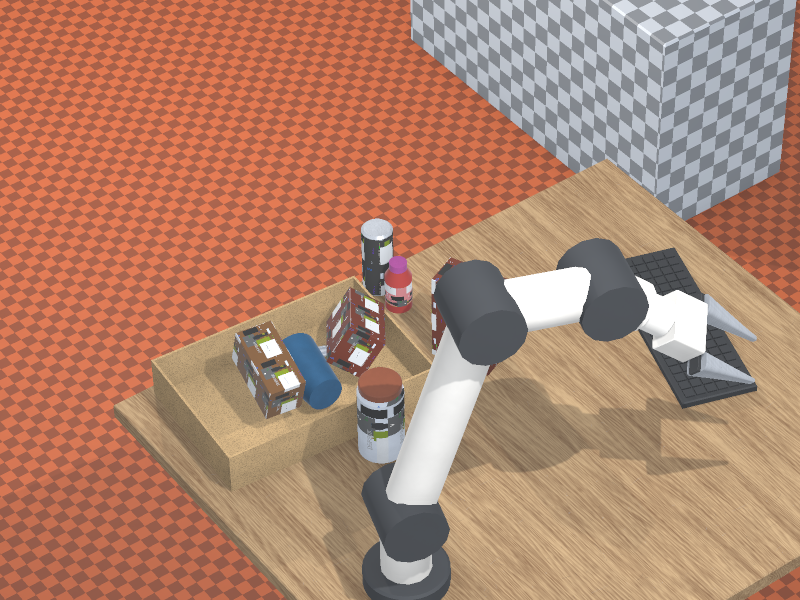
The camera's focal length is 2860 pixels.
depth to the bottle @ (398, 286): 4.74 metres.
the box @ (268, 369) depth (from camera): 4.51 metres.
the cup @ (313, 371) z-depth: 4.57 metres.
